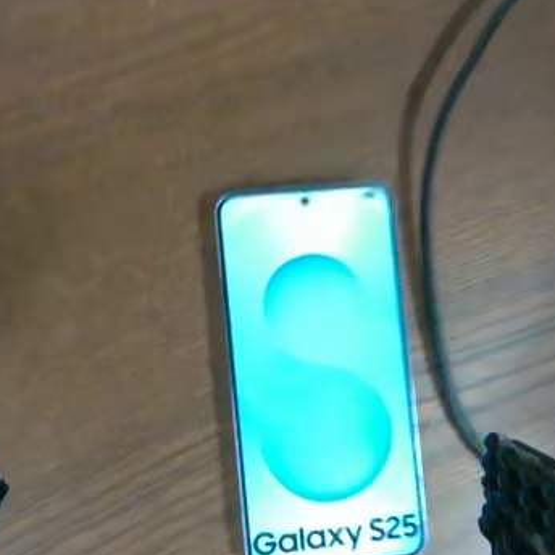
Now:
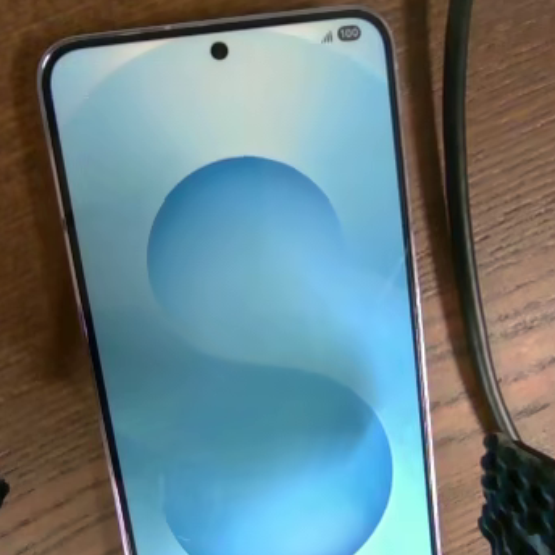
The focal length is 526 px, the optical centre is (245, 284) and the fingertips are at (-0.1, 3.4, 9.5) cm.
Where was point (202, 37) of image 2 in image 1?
[297, 194]
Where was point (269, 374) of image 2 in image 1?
[324, 369]
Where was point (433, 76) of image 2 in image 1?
[414, 215]
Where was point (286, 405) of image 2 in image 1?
[332, 388]
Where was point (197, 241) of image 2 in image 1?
[289, 296]
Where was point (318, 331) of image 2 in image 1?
[351, 347]
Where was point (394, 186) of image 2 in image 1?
[392, 273]
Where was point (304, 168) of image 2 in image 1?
[343, 261]
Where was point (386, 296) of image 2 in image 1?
[388, 330]
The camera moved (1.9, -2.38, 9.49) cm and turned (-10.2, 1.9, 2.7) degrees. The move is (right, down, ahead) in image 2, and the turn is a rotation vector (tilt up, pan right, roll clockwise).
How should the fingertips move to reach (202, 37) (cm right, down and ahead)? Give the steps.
Same point in image 1: (297, 194)
Lens distortion: small
With the camera's turn undone = (297, 194) rotated by (10.2, -1.9, -2.7) degrees = (275, 92)
Parallax in x = 275 − 202 = 73 px
Pixels from centre = 275 − 245 = 30 px
Depth = (focal length × move right − pixels from centre × move ahead) / parallax = (526 × 1.9 − 30 × 9.49) / 73 = (999.4 − 284.7) / 73 = 714.7 / 73 = 9.8 cm
Right of the camera = (x − centre x) × depth / focal length = (202 − 245) × 9.8 / 526 = -0.8 cm
Down from the camera = (y − centre y) × depth / focal length = (37 − 284) × 9.8 / 526 = -4.6 cm
Offset = (right, down, depth) − fingertips = (-0.8, -4.6, 9.8) − (-0.1, 3.4, 9.5) = (-0.7, -8.0, 0.3) cm
Between the fingers? no
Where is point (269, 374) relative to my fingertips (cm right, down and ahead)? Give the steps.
Same point in image 1: (324, 369)
Lens distortion: small
With the camera's turn undone = (324, 369) rotated by (10.2, -1.9, -2.7) degrees = (307, 271)
Parallax in y = 271 − 374 = -103 px
Pixels from centre = 271 − 284 = -13 px
Depth = (focal length × move down − pixels from centre × move ahead) / parallax = (526 × (-2.38) − (-13) × 9.49) / (-103) = (-1251.88 − (-123.37)) / (-103) = -1128.51 / (-103) = 11.0 cm
Right of the camera = (x − centre x) × depth / focal length = (269 − 245) × 11.0 / 526 = 0.5 cm
Down from the camera = (y − centre y) × depth / focal length = (374 − 284) × 11.0 / 526 = 1.9 cm
Offset = (right, down, depth) − fingertips = (0.5, 1.9, 11.0) − (-0.1, 3.4, 9.5) = (0.6, -1.5, 1.5) cm
Between the fingers? no
